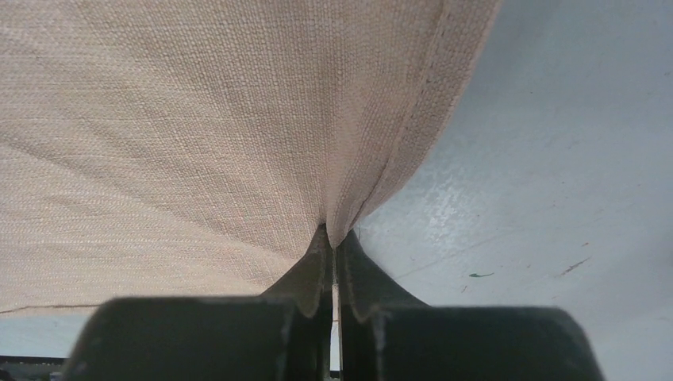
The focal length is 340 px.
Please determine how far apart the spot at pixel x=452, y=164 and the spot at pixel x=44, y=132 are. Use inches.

5 inches

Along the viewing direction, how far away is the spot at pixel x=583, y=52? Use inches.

3 inches

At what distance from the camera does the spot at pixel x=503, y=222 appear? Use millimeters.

145 millimeters

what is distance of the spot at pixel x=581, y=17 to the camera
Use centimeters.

8 centimeters

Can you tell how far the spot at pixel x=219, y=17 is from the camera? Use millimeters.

78 millimeters

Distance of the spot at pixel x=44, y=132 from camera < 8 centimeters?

no

